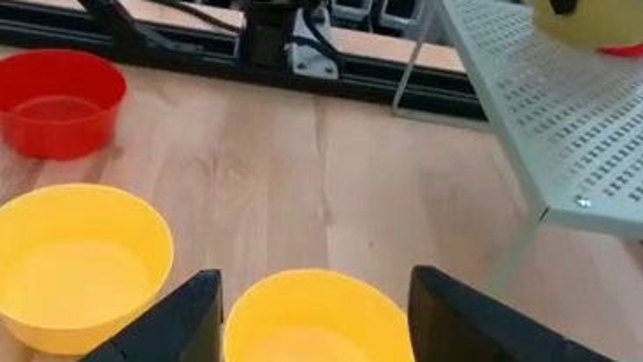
Seen from the gripper's frame, the fingertips reach the yellow bowl at pixel 317,350 by moving 1.1 inches right, 6.7 inches down and 8.4 inches forward.
